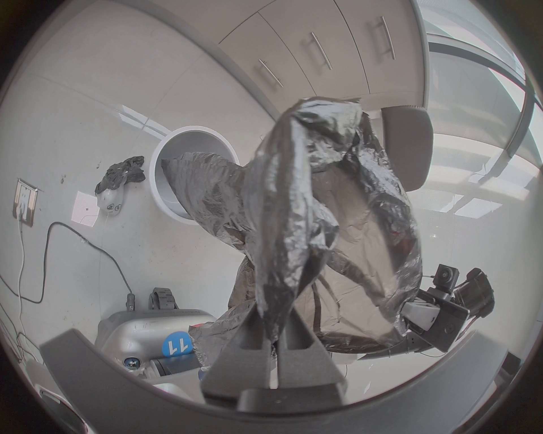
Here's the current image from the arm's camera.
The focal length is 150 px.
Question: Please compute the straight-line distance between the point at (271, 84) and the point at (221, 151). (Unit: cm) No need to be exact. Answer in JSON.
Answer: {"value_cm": 45}

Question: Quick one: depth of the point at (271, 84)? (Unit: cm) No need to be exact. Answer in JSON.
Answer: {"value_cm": 51}

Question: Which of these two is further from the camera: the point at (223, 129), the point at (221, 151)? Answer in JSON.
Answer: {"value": "point at (223, 129)"}

